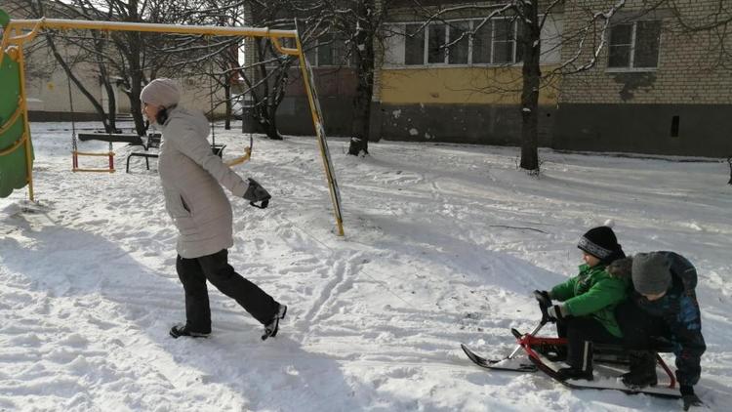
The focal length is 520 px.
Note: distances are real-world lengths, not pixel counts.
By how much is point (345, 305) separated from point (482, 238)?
234cm

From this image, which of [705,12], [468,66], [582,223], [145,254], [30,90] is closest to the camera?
[145,254]

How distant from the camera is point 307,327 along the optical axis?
3834 mm

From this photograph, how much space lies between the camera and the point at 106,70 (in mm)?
18625

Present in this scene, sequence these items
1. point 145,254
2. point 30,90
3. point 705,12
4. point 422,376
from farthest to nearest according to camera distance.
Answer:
point 30,90 > point 705,12 > point 145,254 > point 422,376

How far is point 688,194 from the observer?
8477mm

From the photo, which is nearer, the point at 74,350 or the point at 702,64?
the point at 74,350

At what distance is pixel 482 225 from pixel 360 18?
5.47 meters

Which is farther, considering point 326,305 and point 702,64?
point 702,64

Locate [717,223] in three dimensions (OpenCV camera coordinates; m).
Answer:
(4.53, 0.22, 6.72)

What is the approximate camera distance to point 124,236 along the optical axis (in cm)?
602

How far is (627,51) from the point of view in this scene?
14117 millimetres

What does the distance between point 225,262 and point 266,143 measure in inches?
456

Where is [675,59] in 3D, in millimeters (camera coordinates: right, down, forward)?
(7989, -3787, 13461)

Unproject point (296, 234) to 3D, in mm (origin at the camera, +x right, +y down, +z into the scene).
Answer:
(-819, 338, 6125)

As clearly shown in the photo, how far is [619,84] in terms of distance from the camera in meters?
14.1

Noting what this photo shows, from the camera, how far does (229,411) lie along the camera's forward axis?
278cm

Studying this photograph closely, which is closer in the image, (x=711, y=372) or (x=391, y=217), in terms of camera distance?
(x=711, y=372)

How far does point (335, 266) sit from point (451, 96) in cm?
1192

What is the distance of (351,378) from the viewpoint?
312cm

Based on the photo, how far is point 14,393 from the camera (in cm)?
291

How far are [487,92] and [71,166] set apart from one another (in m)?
10.5

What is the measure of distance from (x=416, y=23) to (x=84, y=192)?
8.76 m
